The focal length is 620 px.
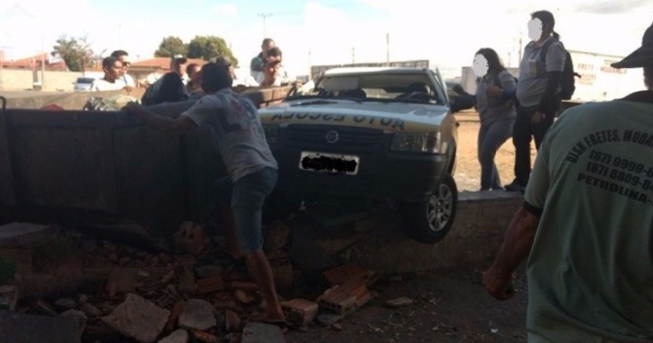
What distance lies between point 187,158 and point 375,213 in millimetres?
1844

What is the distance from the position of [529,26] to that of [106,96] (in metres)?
4.35

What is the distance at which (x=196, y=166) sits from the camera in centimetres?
513

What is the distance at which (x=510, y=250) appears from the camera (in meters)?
1.98

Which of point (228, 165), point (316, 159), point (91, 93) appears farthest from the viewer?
point (91, 93)

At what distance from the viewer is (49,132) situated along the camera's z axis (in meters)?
4.51

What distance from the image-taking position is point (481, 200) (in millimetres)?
6418

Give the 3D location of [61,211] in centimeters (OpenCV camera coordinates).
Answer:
(-200, 30, 465)

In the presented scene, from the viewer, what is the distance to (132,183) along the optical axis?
4559 millimetres

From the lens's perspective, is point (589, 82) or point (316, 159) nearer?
point (316, 159)

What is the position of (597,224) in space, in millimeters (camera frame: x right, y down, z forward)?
(748, 145, 1697)

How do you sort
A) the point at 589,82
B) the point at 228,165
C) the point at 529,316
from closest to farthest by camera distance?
the point at 529,316 → the point at 228,165 → the point at 589,82

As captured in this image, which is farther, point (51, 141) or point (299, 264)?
point (299, 264)

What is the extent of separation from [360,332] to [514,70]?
95.8ft

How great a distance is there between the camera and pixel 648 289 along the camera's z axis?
1663 millimetres

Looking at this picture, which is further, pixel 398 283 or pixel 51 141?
pixel 398 283

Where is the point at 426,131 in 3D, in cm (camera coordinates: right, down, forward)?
(83, -33, 512)

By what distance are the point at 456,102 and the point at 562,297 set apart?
4.65m

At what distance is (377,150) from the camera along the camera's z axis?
508 centimetres

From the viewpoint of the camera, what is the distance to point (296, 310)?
4.59 metres

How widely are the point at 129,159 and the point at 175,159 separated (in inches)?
19.9

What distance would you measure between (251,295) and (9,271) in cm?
175

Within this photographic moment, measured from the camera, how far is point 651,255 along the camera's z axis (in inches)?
63.7
